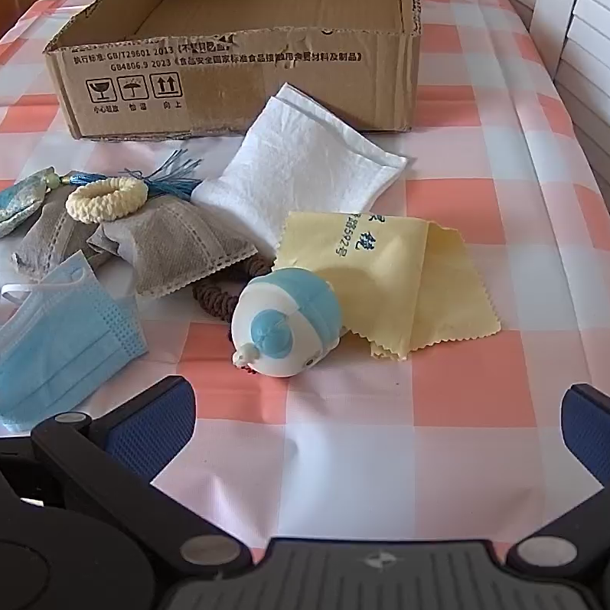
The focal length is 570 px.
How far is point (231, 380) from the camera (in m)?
0.254
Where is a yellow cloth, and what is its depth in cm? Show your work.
Pixel: (406, 282)
Opposite edges: (384, 355), (393, 216)
Size in the image = sqrt((393 - 384)^2 + (355 - 216)^2) = 139 px
Real size: about 6.6 cm
Distance = focal length * real size / size in the image = 570 * 6.6 / 139 = 27.1 cm
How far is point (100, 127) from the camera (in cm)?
36.8
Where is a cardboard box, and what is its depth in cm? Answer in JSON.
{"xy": [342, 40], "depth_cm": 33.0}
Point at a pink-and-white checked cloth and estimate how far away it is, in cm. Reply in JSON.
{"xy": [444, 442], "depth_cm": 23.7}
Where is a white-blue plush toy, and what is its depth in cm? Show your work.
Pixel: (286, 317)
Opposite edges: (231, 322), (340, 322)
Size in the image = 340 - 231 = 109 px
Real size: about 4.7 cm
Distance = focal length * real size / size in the image = 570 * 4.7 / 109 = 24.6 cm
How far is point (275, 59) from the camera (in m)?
0.337
